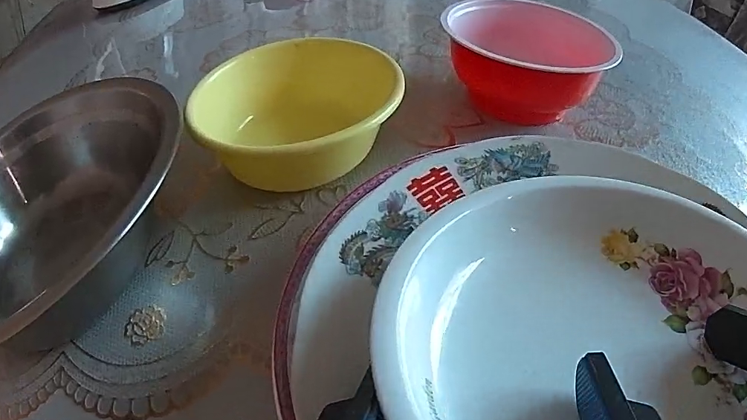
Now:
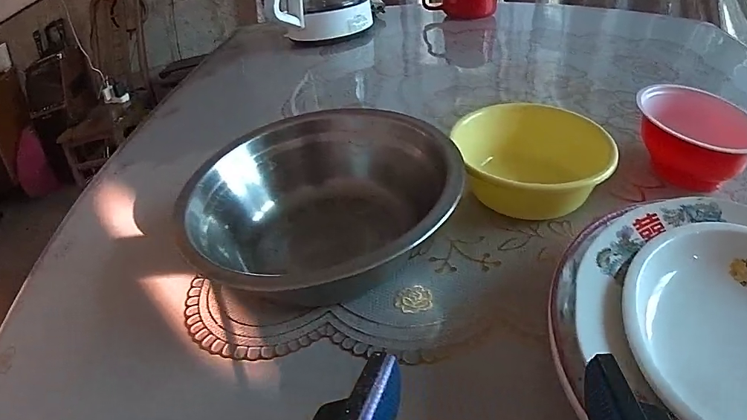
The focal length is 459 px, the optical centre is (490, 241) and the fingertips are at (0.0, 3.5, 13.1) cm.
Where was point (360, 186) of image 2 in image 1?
[103, 178]
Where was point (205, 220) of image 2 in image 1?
out of view
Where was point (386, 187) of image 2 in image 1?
[123, 174]
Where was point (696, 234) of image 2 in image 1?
[514, 197]
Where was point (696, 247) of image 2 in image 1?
[517, 217]
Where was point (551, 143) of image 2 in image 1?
[329, 86]
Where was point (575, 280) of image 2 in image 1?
[304, 288]
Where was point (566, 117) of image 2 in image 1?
[348, 49]
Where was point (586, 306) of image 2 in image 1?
[315, 330]
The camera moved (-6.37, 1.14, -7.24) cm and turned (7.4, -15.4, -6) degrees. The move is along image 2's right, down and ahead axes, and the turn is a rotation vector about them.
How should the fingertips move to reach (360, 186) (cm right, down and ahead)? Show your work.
Match in image 1: (103, 178)
Lens distortion: too large to triangulate
Estimated depth ~ 31.3 cm
Right of the camera ~ -9.2 cm
Down from the camera ~ -3.9 cm
Offset = (right, down, depth) - fingertips = (-9.2, -3.9, 31.3) - (0.0, 3.5, 13.1) = (-9.2, -7.4, 18.2) cm
Between the fingers? no
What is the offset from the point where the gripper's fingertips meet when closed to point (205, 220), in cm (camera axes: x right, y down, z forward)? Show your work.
Match in image 1: out of view, so can't triangulate
Estimated depth ~ 23.4 cm
Right of the camera ~ -17.0 cm
Down from the camera ~ -1.3 cm
Offset = (right, down, depth) - fingertips = (-17.0, -1.3, 23.4) - (0.0, 3.5, 13.1) = (-17.0, -4.8, 10.3) cm
Between the fingers? no
